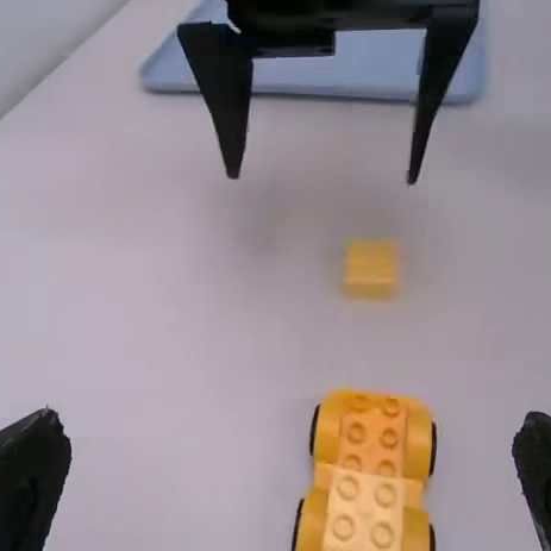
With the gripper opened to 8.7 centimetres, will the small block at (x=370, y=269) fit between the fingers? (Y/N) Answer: Y
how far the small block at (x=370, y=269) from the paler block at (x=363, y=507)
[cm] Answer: 14.9 centimetres
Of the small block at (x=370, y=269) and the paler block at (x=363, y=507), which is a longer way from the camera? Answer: the small block
